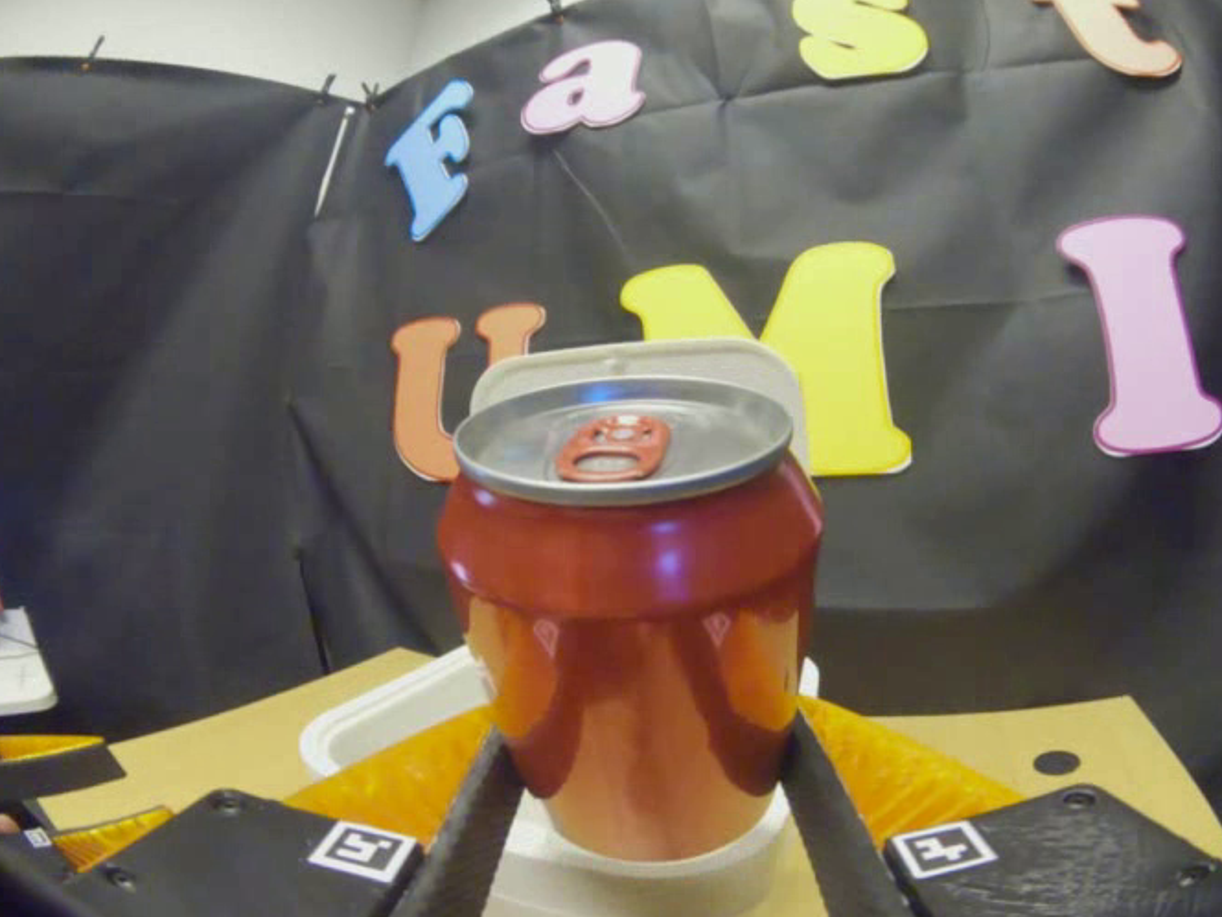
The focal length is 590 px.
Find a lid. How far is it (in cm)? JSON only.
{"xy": [639, 437], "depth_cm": 9.2}
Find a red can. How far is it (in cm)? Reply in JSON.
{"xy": [630, 523], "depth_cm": 7.7}
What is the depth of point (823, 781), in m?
0.092
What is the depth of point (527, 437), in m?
0.095
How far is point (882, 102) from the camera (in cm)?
61.2
